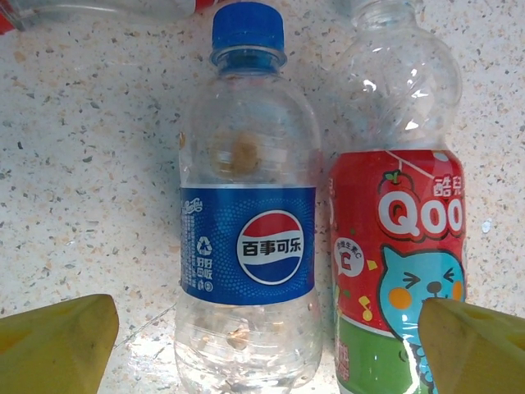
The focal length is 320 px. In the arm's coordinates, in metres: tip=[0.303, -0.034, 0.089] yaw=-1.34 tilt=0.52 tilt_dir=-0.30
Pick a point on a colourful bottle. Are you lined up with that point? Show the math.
Colourful bottle: at (397, 263)
Going straight down, the gripper lands at: (251, 292)
Error right in the image ≈ 0.061 m
Error up in the image ≈ 0.006 m
Image right, in the arm's axes = (cos(yaw), sin(yaw)) = (cos(-1.34), sin(-1.34)) = (0.229, -0.973)
Image up, in the arm's axes = (-sin(yaw), cos(yaw)) = (0.973, 0.229)
Move = error right · image right + error up · image up = 0.061 · (0.229, -0.973) + 0.006 · (0.973, 0.229) = (0.020, -0.058) m
Goal = tip + move = (0.303, -0.034) + (0.020, -0.058) = (0.323, -0.092) m
Distance to move = √(0.020² + (-0.058)²) = 0.061 m
Lined up (within 0.02 m)? 0.061 ≥ 0.02, so no
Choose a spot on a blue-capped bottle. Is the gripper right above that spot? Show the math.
Blue-capped bottle: at (246, 246)
Going straight down, the gripper lands at: (251, 292)
Error right in the image ≈ -0.001 m
Error up in the image ≈ 0.016 m
Image right, in the arm's axes = (cos(yaw), sin(yaw)) = (cos(-1.34), sin(-1.34)) = (0.229, -0.973)
Image up, in the arm's axes = (-sin(yaw), cos(yaw)) = (0.973, 0.229)
Move = error right · image right + error up · image up = -0.001 · (0.229, -0.973) + 0.016 · (0.973, 0.229) = (0.015, 0.005) m
Goal = tip + move = (0.303, -0.034) + (0.015, 0.005) = (0.318, -0.029) m
Distance to move = √(0.015² + 0.005²) = 0.016 m
Lined up (within 0.02 m)? 0.016 < 0.02, so yes
